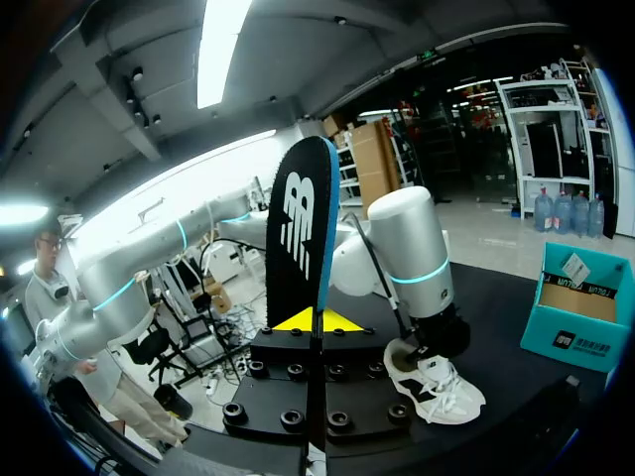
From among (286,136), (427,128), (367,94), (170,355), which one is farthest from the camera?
(286,136)

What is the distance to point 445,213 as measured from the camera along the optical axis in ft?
9.73

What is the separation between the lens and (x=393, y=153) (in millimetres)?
3296

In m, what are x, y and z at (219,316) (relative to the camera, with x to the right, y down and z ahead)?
(-1.178, 0.988, 2.162)

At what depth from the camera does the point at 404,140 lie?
3119 millimetres

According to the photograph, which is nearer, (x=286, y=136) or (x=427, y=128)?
(x=427, y=128)

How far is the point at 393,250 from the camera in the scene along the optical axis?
26.3 centimetres

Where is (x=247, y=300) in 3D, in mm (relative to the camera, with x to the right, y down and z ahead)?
(-1009, 950, 2747)

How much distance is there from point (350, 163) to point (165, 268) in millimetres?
4228

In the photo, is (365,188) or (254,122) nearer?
(365,188)

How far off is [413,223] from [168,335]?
88.46 inches

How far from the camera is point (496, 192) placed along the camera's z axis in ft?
8.88

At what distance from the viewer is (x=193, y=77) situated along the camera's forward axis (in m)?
2.07

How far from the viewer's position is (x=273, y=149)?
15.672 feet

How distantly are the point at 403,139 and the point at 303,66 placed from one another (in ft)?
7.84

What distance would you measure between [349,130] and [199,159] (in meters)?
3.43

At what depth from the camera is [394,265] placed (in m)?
0.27

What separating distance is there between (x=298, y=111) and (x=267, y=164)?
1709mm

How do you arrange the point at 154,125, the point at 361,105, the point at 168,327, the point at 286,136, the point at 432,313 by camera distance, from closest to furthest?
the point at 432,313 → the point at 168,327 → the point at 154,125 → the point at 361,105 → the point at 286,136

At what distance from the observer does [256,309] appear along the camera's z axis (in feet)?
7.89

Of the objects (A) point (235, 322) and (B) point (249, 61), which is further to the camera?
(B) point (249, 61)

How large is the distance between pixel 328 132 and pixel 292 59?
7.644 feet

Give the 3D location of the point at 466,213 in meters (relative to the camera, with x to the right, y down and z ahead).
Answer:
(2.295, -0.311, 2.668)
